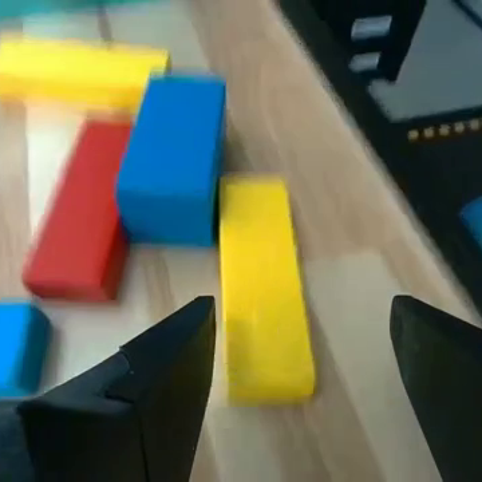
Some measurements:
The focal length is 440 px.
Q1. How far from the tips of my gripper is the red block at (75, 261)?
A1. 0.072 m

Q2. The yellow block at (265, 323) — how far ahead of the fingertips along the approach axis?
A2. 0.014 m

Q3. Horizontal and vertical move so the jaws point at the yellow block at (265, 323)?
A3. Left by 0.009 m, down by 0.009 m

